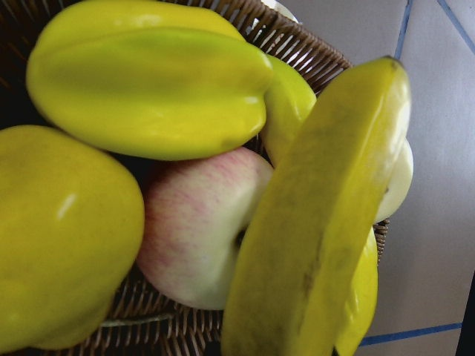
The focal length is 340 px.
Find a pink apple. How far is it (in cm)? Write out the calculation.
Position in the image: (202, 202)
Edge pixels: (167, 295), (217, 155)
Size in the image = √((217 − 167)² + (295 − 155)²) = 149 px
Actual size ≈ 6.5 cm
Depth = focal length × actual size / size in the image = 340 × 6.5 / 149 = 14.8 cm
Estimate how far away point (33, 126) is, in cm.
12.0
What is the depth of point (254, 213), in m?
0.134
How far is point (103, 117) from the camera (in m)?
0.119
